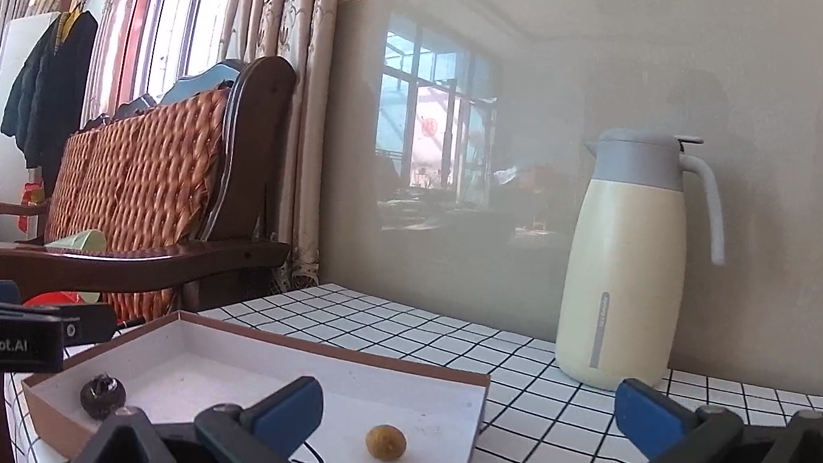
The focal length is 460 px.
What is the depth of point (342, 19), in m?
0.75
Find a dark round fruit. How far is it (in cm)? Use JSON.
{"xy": [102, 395], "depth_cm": 26.3}
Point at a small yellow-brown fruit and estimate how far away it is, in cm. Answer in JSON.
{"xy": [386, 444], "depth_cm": 29.6}
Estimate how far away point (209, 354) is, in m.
0.41
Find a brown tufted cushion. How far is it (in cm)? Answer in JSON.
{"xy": [136, 191], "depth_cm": 80.2}
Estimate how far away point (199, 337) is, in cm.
40.5
